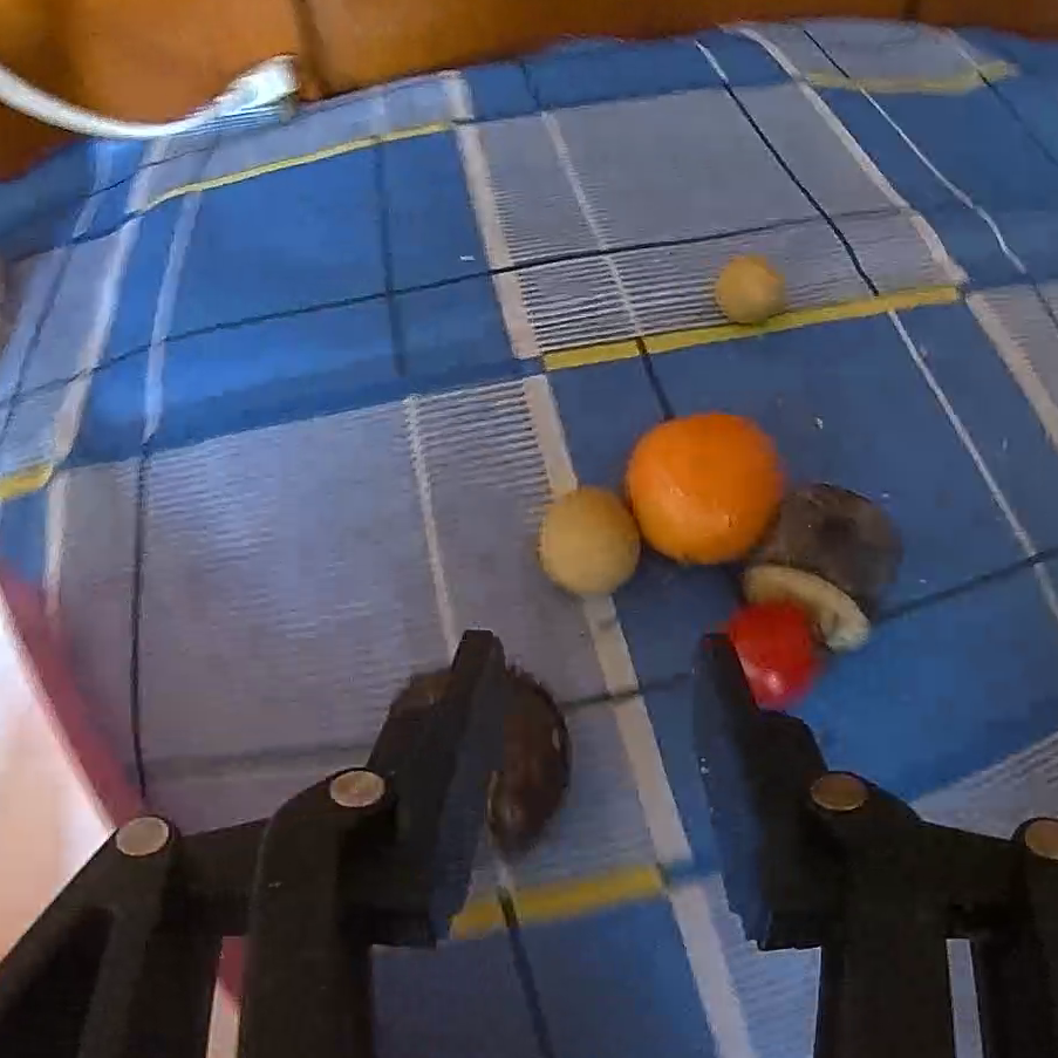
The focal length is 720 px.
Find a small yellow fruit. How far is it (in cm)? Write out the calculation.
Location: (587, 537)
Opposite edges: (563, 495), (611, 591)
Size in pixels = √((611 − 563)² + (591 − 495)²) = 107 px
Physical size ≈ 2.7 cm
Distance from the camera = focal length × physical size / size in pixels = 720 × 2.7 / 107 = 18.2 cm
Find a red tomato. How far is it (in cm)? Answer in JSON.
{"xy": [776, 642], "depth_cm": 16.1}
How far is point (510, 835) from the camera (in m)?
0.141
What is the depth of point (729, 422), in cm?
18.0
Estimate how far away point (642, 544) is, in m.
0.198
